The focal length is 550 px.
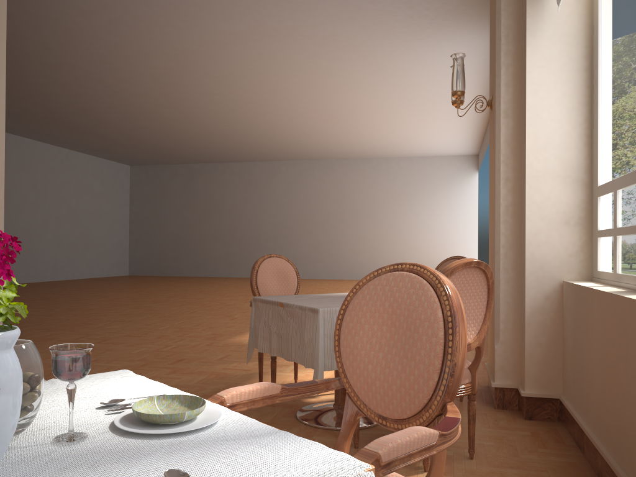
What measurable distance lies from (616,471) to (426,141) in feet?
45.7

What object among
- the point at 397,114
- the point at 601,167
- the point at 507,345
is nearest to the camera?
the point at 601,167

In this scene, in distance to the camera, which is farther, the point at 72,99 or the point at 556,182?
the point at 72,99

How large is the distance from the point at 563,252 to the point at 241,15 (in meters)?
5.58

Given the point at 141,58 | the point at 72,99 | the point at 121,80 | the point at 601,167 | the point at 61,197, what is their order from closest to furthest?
the point at 601,167
the point at 141,58
the point at 121,80
the point at 72,99
the point at 61,197

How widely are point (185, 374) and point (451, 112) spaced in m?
9.61

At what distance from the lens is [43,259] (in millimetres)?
15836

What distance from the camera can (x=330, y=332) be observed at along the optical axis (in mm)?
2693

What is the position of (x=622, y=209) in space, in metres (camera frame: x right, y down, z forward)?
(1.42, -0.17, 2.57)

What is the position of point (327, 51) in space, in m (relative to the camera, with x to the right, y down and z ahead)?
(0.14, -2.96, 8.41)

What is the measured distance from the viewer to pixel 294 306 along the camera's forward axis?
2873 mm

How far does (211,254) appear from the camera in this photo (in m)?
19.3

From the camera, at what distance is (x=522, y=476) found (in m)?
2.36

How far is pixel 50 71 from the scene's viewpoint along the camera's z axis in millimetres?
9473

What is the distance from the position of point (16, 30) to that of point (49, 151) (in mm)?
9172

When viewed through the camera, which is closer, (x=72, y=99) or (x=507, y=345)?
(x=507, y=345)

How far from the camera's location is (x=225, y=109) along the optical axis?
1189 centimetres

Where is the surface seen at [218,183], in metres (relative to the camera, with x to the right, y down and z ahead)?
(-3.47, -2.16, 19.29)

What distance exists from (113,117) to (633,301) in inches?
500

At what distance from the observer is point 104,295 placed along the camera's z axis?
36.8 feet

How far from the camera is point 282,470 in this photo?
70 centimetres

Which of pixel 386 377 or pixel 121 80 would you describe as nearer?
pixel 386 377

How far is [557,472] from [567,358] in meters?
0.75
